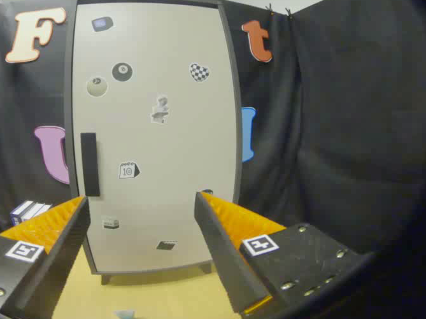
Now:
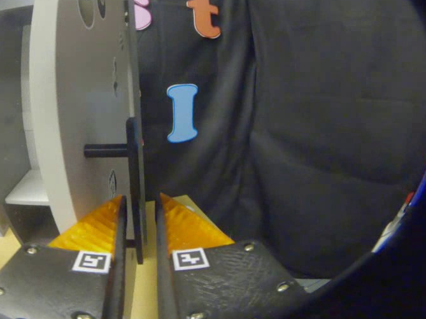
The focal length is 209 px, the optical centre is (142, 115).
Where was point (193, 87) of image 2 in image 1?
[251, 110]
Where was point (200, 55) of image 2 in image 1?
[257, 78]
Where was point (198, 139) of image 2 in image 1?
[254, 159]
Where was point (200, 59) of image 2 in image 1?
[257, 82]
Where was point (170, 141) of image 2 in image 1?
hidden
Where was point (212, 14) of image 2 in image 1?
[263, 38]
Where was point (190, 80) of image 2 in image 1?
[249, 103]
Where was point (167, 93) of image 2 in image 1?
hidden
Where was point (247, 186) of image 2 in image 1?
[293, 202]
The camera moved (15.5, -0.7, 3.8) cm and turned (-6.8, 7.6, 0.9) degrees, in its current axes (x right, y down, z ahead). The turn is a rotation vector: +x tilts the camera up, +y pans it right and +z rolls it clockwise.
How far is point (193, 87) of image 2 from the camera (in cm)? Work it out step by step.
Same point in image 1: (251, 110)
Lens distortion: too large to triangulate
Depth: about 84.6 cm
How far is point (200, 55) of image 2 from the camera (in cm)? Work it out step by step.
Same point in image 1: (257, 78)
Lens distortion: too large to triangulate
Depth: about 83.6 cm
